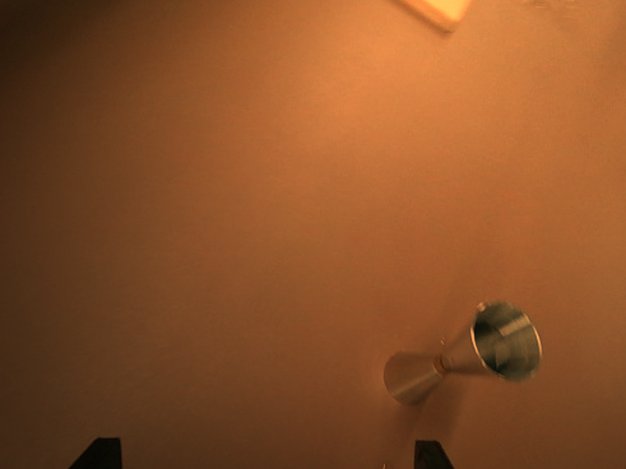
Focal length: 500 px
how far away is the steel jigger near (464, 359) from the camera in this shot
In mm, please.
285 millimetres
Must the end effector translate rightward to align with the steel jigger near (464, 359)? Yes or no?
Yes
